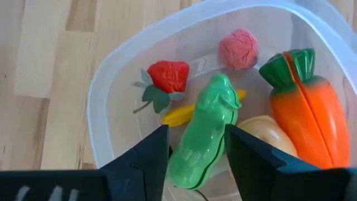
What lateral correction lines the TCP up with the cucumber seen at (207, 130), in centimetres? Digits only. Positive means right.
+0.6
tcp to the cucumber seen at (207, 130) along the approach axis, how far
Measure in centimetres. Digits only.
0.6
